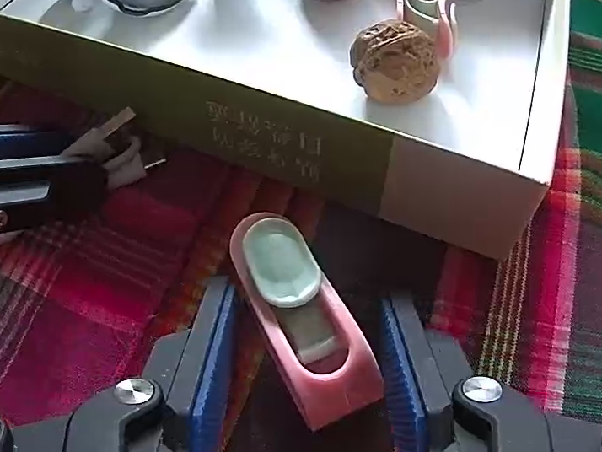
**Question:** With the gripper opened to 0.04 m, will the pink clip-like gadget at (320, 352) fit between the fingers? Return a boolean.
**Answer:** true

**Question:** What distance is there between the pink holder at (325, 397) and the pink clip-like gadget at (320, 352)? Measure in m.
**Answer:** approximately 0.010 m

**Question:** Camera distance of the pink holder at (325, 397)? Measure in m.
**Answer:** approximately 0.099 m

